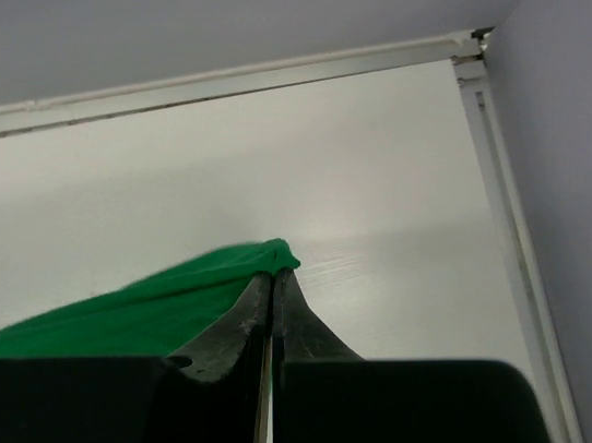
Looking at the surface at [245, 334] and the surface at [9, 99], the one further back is the surface at [9, 99].
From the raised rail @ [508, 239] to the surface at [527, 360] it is 0.136 metres.
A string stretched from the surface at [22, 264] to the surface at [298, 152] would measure 0.323 metres.
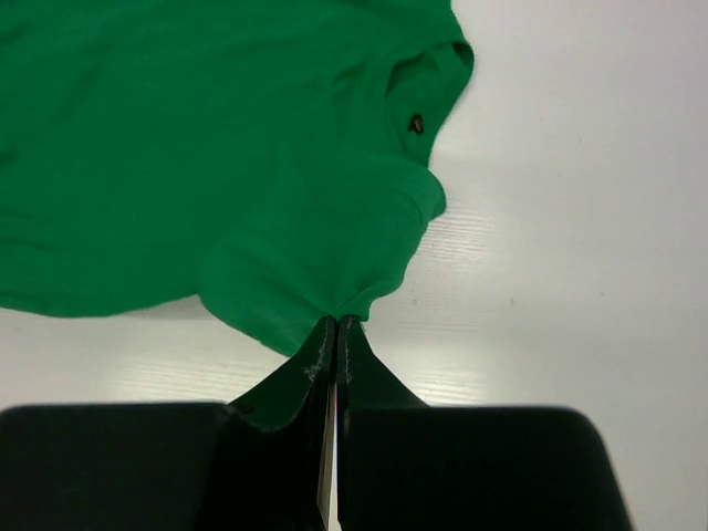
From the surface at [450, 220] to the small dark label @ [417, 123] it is 0.094 metres.
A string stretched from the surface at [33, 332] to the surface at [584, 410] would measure 0.526 metres.
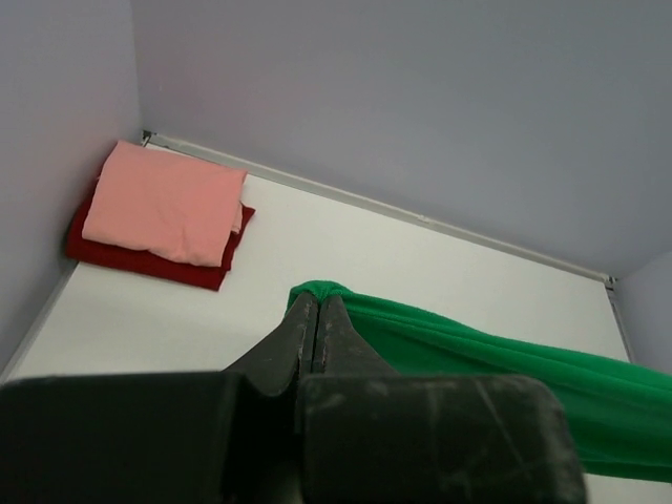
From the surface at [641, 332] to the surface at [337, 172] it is 0.808 metres.
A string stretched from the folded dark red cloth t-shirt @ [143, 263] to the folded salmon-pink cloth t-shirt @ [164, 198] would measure 0.109 metres.
